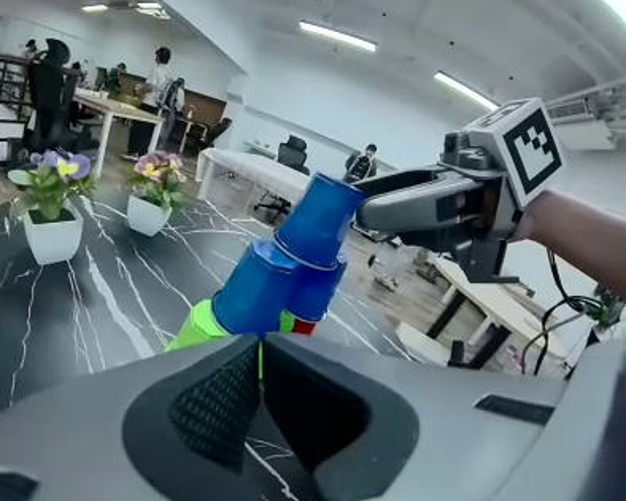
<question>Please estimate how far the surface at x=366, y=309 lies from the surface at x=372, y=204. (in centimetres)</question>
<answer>40.9 centimetres</answer>
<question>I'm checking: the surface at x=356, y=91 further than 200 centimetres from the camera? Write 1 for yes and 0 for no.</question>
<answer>1</answer>
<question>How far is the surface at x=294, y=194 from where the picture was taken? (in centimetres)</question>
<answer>150.1 centimetres</answer>
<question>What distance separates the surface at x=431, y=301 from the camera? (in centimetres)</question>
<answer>333.4 centimetres</answer>
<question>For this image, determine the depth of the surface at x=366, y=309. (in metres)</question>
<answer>0.562 metres</answer>
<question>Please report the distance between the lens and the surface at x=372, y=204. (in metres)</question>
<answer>0.198 metres</answer>
